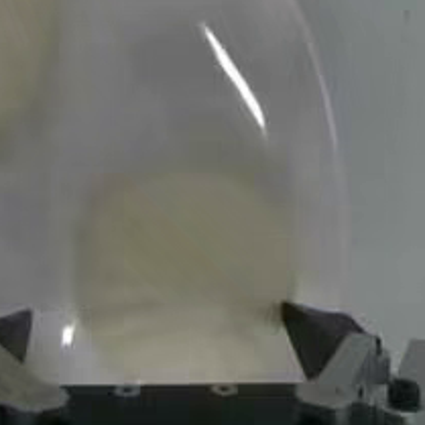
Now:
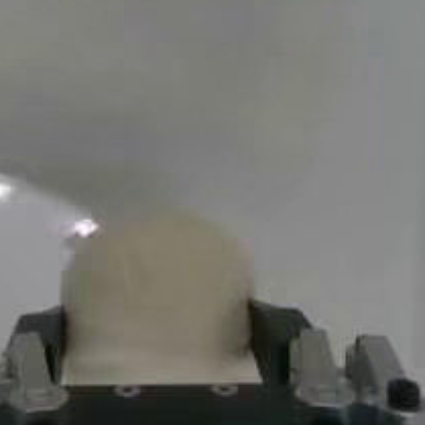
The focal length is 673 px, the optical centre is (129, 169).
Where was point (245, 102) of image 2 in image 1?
out of view
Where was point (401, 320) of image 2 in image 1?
out of view
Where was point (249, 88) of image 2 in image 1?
out of view
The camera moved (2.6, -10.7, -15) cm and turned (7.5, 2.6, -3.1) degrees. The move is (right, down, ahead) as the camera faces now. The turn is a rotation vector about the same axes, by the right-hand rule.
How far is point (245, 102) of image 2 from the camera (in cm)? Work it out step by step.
Match in image 1: out of view, so can't triangulate
Depth by eye: about 44.4 cm
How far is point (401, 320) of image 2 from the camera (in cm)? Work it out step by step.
Match in image 1: out of view, so can't triangulate
Depth by eye: about 48.3 cm
